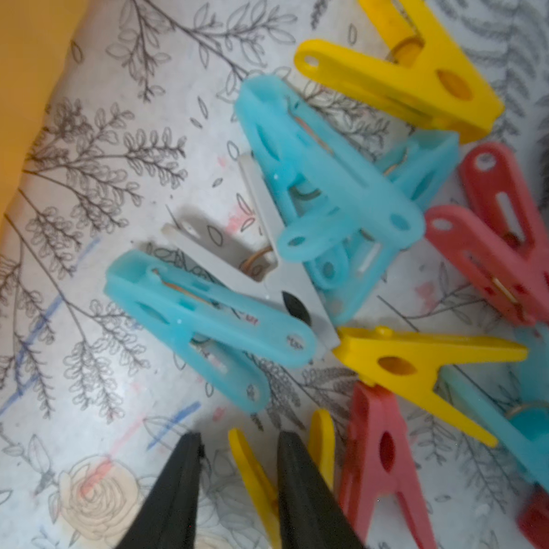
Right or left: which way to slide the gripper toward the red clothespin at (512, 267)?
right
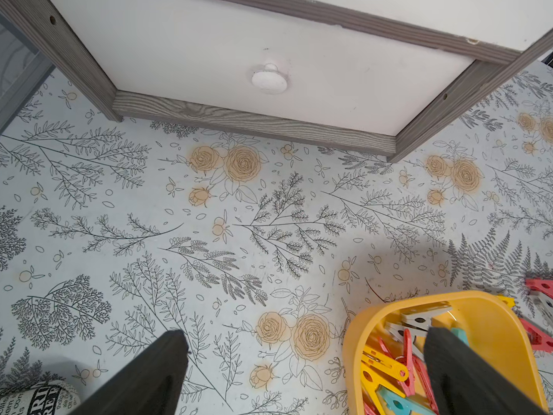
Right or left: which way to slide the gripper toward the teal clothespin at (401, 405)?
right
